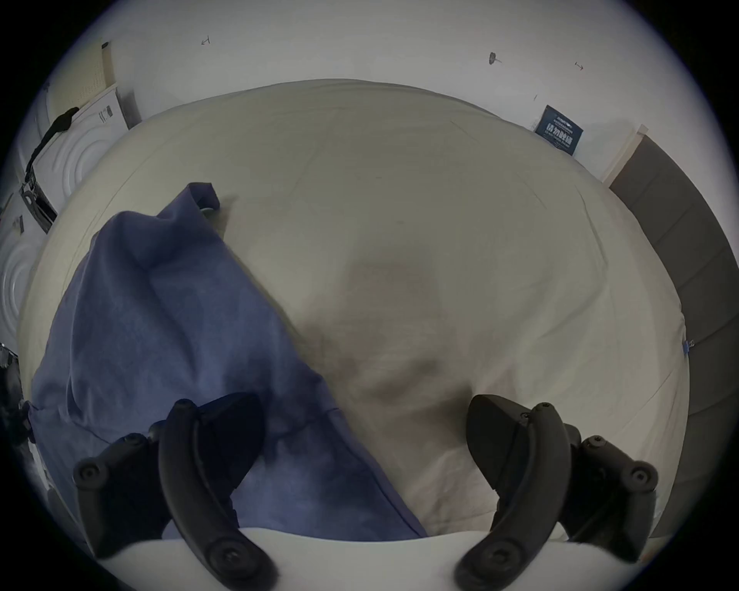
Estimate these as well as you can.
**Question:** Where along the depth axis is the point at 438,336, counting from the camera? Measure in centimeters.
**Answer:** 10.1cm

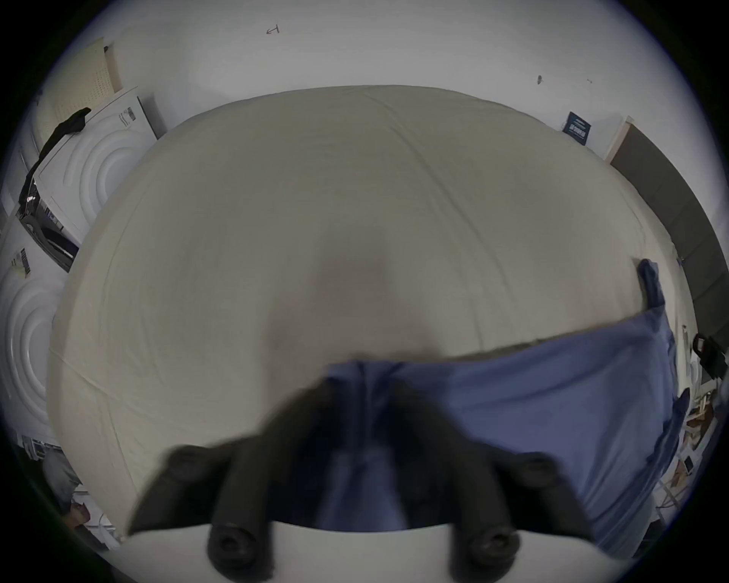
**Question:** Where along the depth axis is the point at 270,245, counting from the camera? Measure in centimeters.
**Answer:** 15.6cm

